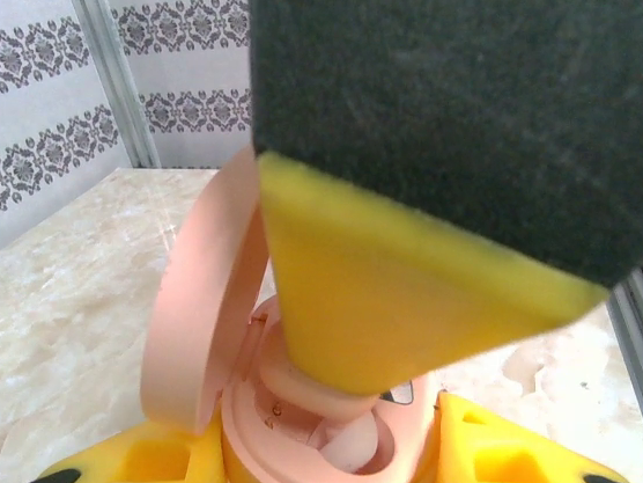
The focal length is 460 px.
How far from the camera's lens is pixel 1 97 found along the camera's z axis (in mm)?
610

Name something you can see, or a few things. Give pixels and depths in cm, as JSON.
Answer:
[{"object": "pale pink earbud", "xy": [352, 439], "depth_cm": 7.5}, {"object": "lid", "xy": [196, 313], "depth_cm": 5.5}, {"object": "open pink charging case", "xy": [311, 463], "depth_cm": 6.7}]

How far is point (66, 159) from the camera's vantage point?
710 mm

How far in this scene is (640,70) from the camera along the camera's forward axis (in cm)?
3.6

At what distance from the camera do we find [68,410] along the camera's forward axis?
1.165 feet

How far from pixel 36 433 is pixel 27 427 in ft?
0.039

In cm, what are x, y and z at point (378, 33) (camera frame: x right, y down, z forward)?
(0.5, -1.7, 3.7)

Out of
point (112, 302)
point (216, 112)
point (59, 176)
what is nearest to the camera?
point (112, 302)

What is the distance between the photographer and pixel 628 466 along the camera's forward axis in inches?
10.55

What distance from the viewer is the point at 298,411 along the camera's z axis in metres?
0.076

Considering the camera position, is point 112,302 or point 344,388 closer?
point 344,388

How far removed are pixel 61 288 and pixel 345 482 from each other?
52.6 centimetres

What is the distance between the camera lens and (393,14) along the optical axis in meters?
0.037

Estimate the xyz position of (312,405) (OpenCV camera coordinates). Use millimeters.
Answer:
(-1, 26, 72)

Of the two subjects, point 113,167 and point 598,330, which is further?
point 113,167

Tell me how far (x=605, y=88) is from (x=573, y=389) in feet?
1.130

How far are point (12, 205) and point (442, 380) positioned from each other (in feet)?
2.005

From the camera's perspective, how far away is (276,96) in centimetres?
4.0
